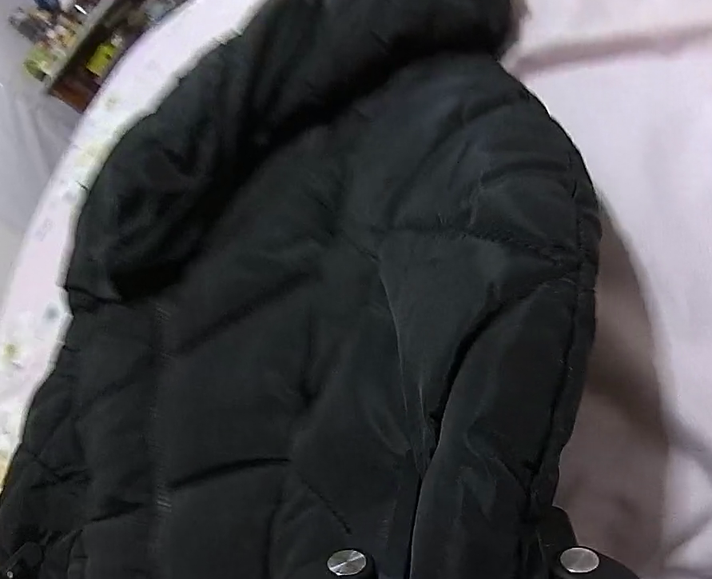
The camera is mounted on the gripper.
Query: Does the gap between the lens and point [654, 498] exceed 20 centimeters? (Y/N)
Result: N.
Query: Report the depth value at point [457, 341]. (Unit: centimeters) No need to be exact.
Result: It's roughly 11 centimeters from the lens.
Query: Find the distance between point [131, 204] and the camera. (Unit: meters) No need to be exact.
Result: Estimated at 0.33 meters.
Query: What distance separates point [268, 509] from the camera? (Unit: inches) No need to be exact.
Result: It's 7 inches away.
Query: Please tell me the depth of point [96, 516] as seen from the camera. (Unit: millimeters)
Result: The depth is 248 millimeters.
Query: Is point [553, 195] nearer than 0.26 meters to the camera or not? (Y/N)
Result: Y.
